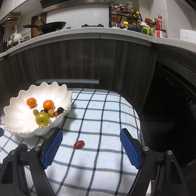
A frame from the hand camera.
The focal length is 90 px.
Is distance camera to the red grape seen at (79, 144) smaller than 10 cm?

No.

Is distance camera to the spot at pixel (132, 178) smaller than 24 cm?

Yes.

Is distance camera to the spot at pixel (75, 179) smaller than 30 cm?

Yes.

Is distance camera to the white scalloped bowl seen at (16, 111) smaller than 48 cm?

Yes.

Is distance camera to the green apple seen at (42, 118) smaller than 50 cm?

Yes.

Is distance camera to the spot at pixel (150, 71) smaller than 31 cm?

No.

